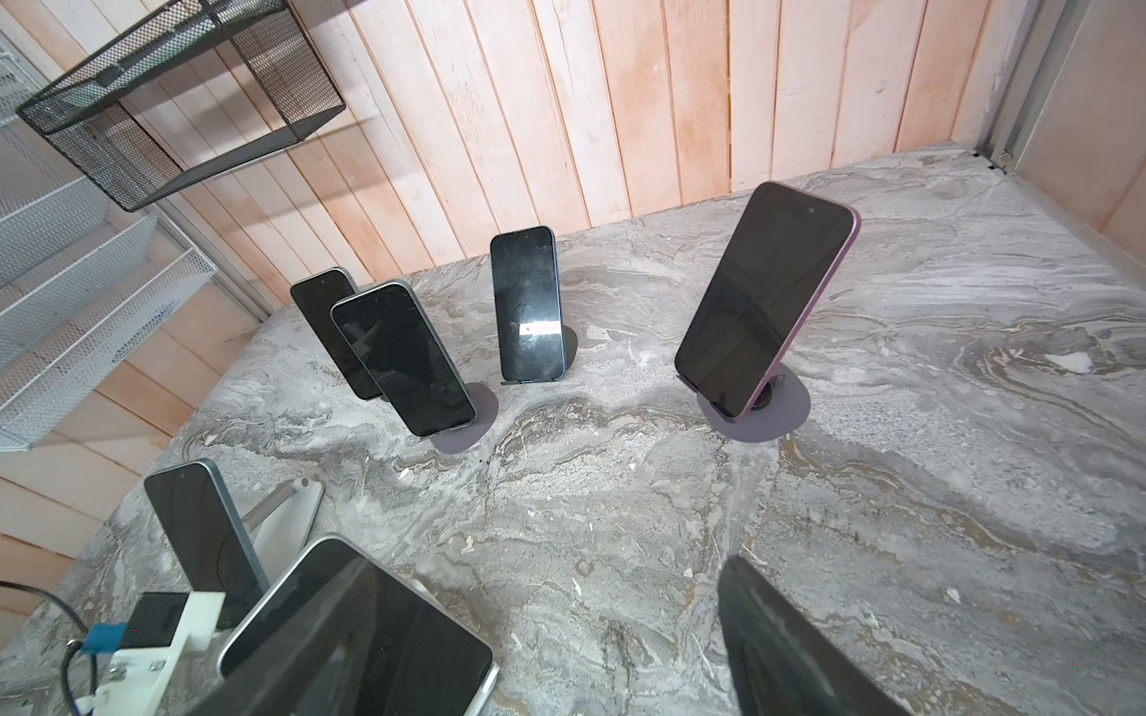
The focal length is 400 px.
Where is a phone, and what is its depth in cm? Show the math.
Location: (794, 234)
Endpoints: (715, 270), (803, 320)
Size in pixels = √((803 − 715)² + (320 − 270)²) = 101 px
Actual size ≈ 6.9 cm
Depth = focal length × actual size / size in pixels = 400 × 6.9 / 101 = 27.3 cm
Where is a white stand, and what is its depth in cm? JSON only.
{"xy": [284, 513], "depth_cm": 43.2}
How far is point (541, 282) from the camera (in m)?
0.406
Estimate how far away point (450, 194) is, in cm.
62.9
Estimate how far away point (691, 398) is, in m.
0.364
